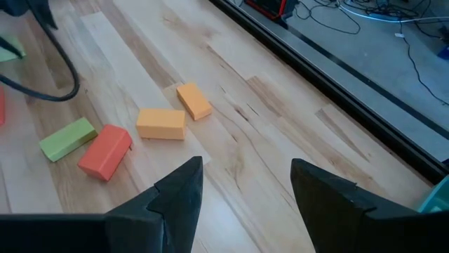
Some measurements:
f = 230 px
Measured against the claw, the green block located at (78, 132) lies left.
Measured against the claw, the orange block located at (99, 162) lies left.
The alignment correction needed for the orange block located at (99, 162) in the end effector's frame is 15.8 centimeters left and 7.2 centimeters down.
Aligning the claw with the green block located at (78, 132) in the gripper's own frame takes 20.5 centimeters left and 5.3 centimeters down.
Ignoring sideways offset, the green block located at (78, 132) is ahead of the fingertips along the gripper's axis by 17.7 centimeters.
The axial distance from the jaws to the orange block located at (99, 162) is 13.1 centimeters.
